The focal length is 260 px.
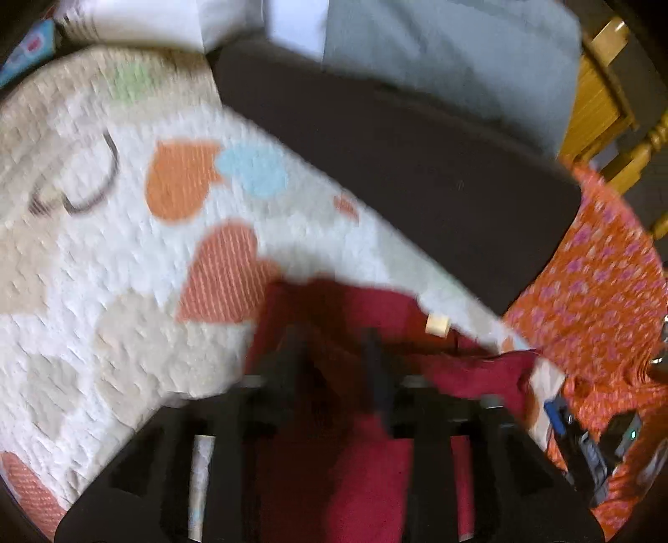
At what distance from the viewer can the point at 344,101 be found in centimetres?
26.4

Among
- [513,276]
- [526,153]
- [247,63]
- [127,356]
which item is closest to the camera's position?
[127,356]

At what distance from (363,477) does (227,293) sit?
0.598 feet

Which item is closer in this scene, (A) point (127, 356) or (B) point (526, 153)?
(A) point (127, 356)

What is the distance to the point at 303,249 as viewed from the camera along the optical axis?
244 mm

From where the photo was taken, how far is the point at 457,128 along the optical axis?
24.3 centimetres

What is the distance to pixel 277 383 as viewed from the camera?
0.076 metres

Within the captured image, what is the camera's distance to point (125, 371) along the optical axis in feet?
0.435

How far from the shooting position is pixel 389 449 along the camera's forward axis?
0.166 metres

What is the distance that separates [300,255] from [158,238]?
5.14 inches

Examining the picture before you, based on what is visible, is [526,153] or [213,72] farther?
[213,72]

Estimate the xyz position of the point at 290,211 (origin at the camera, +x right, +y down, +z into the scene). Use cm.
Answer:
(-4.1, -6.5, 25.4)

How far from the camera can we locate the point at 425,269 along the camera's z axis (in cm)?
33.4

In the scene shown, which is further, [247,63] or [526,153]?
[247,63]

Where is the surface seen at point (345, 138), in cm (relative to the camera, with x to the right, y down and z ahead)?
(1.9, -17.2, 29.2)

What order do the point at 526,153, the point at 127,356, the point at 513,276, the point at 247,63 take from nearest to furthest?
the point at 127,356 → the point at 526,153 → the point at 247,63 → the point at 513,276

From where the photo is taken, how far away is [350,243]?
27.8cm

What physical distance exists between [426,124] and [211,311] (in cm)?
29.9

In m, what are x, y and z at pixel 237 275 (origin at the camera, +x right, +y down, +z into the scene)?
(-0.076, 0.000, 0.204)

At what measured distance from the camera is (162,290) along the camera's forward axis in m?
0.169

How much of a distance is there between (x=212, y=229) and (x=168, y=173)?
0.078 metres

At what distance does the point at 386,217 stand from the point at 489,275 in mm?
192

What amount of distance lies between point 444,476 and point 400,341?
205 mm
